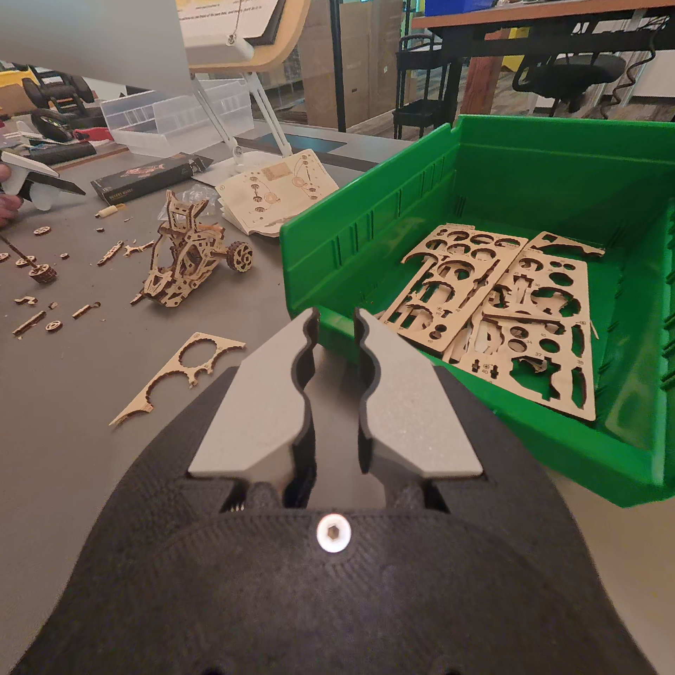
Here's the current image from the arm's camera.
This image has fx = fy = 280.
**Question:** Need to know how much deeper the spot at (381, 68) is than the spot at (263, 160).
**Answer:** ~2.692m

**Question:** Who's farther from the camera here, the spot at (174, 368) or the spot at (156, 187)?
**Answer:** The spot at (156, 187)

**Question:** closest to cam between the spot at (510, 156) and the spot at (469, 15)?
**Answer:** The spot at (510, 156)

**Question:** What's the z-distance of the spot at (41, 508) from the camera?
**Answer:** ~0.172m

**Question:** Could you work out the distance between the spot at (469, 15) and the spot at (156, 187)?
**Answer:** ~1.494m

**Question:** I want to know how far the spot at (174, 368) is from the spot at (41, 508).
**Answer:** ~0.109m

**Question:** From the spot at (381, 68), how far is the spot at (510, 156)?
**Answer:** ~4.163m

